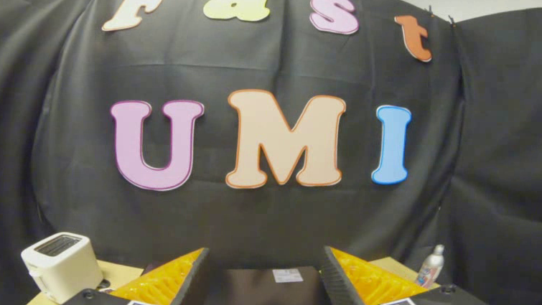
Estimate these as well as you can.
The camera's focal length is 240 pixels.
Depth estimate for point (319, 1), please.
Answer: 711 mm
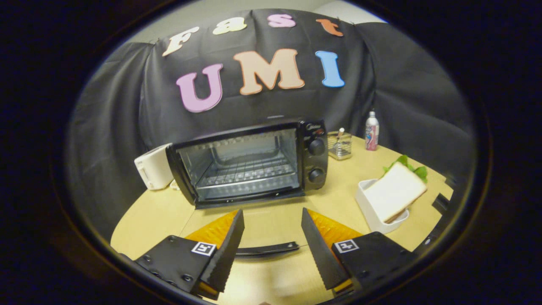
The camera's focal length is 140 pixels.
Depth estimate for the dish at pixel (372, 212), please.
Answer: 176 mm
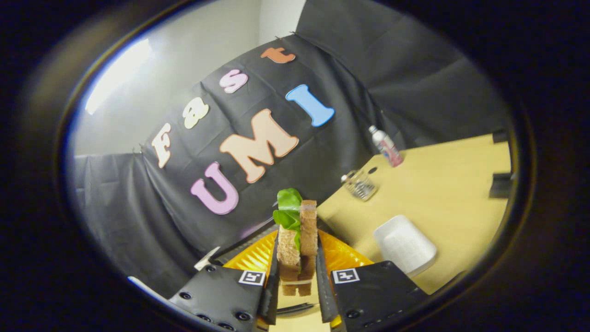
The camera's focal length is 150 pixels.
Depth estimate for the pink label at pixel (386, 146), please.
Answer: 477 mm
